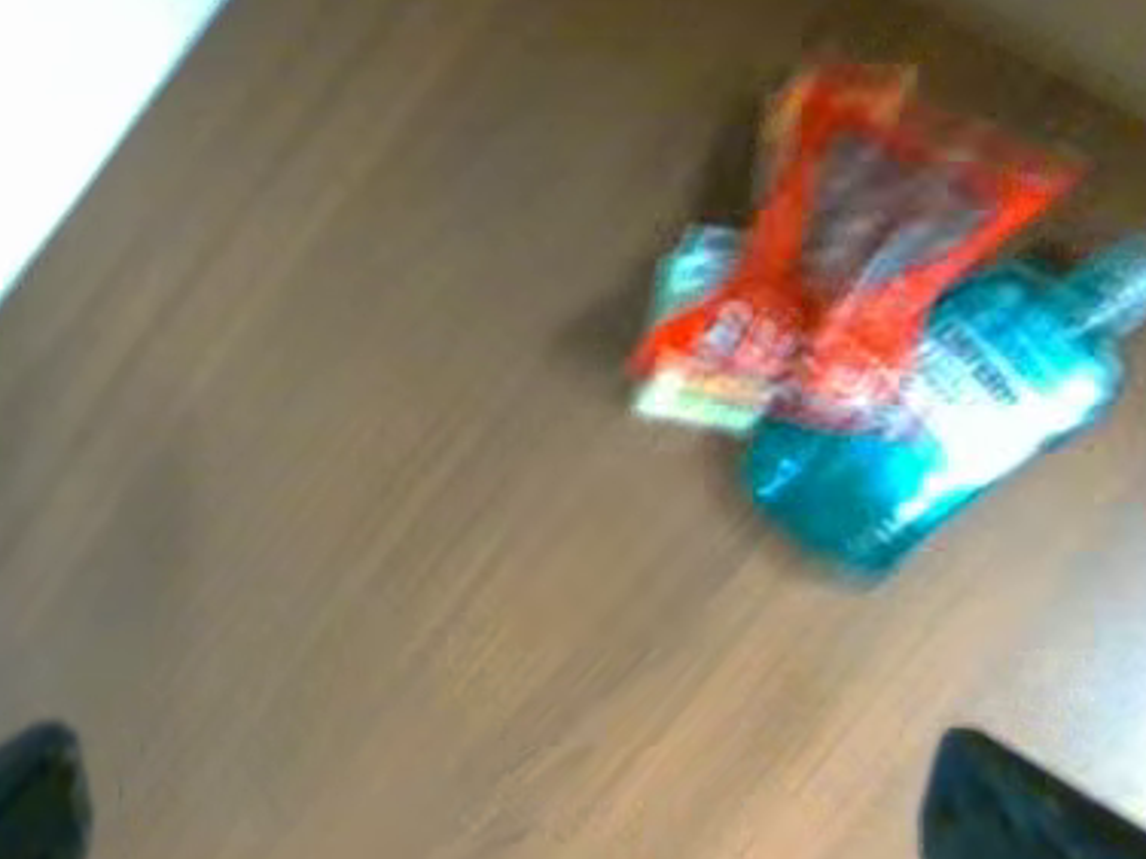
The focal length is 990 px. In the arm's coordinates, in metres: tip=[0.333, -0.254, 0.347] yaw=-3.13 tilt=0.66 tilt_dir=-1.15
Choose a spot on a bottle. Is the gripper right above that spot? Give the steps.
Bottle: pixel (1013, 382)
Where the gripper would land: (743, 627)
Offset right in the image ≈ 0.110 m
Offset up in the image ≈ 0.098 m
Image right, in the arm's axes = (cos(yaw), sin(yaw)) = (cos(-3.13), sin(-3.13)) = (-1.000, -0.012)
Image up, in the arm's axes = (-sin(yaw), cos(yaw)) = (0.012, -1.000)
Move = offset right * image right + offset up * image up = 0.110 * (-1.000, -0.012) + 0.098 * (0.012, -1.000) = (-0.109, -0.099) m
Target = tip + move = (0.333, -0.254) + (-0.109, -0.099) = (0.224, -0.353) m
Length of the move = sqrt((-0.109)^2 + (-0.099)^2) = 0.147 m
Lined up (within 0.02 m)? 0.147 >= 0.02, so no
